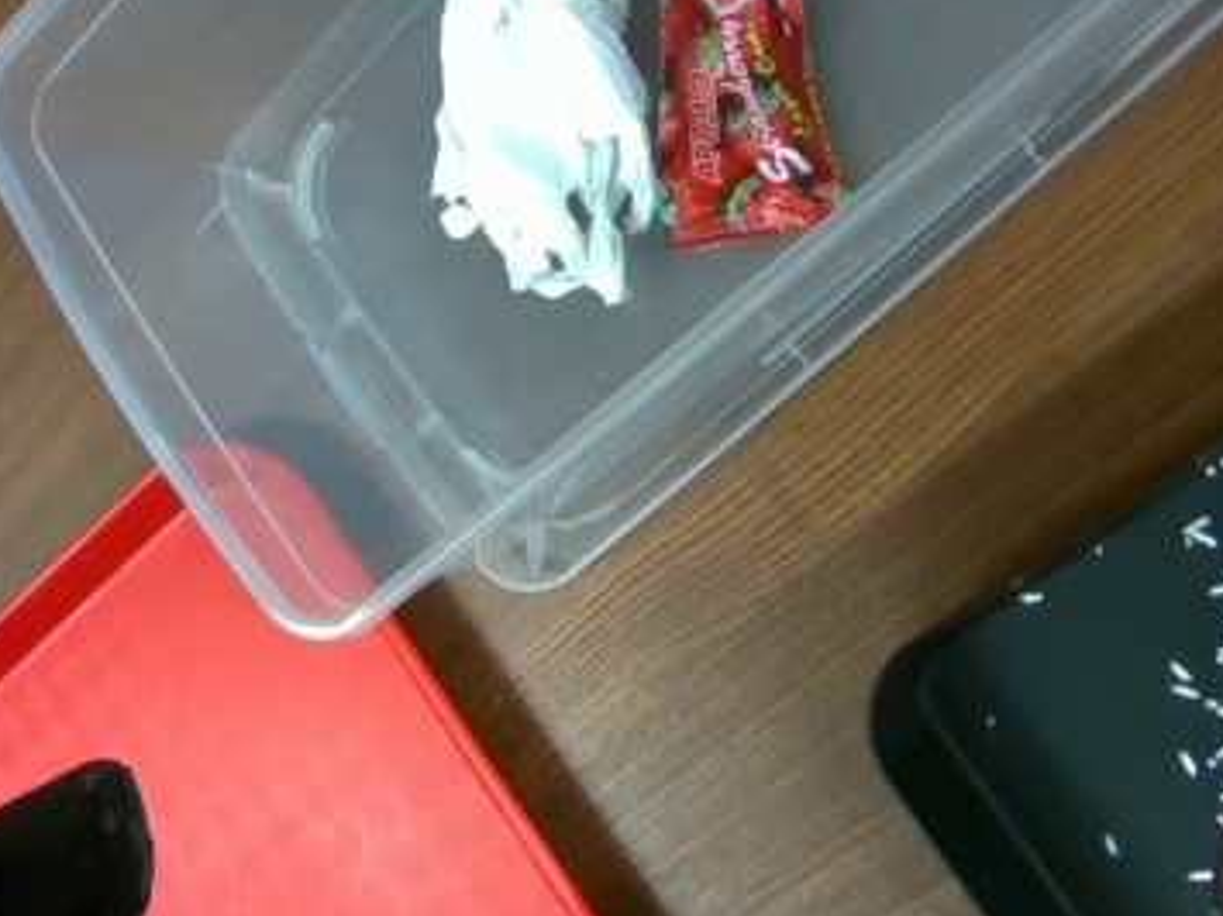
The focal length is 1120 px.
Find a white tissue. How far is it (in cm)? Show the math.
Pixel: (542, 91)
Edge pixels: (443, 108), (642, 119)
Size in pixels = √((642 − 443)² + (119 − 108)²) = 199 px
Real size ≈ 6.0 cm
Distance from the camera = focal length × real size ÷ size in pixels = 1120 × 6.0 ÷ 199 = 33.8 cm
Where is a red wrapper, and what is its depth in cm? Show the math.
Pixel: (749, 167)
Edge pixels: (662, 21), (802, 3)
Size in pixels = √((802 − 662)² + (21 − 3)²) = 141 px
Real size ≈ 4.0 cm
Distance from the camera = focal length × real size ÷ size in pixels = 1120 × 4.0 ÷ 141 = 31.8 cm
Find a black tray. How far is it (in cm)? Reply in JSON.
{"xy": [1031, 721], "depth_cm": 30.5}
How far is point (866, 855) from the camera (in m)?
0.321
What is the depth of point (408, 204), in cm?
36.3
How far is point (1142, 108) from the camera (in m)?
0.299
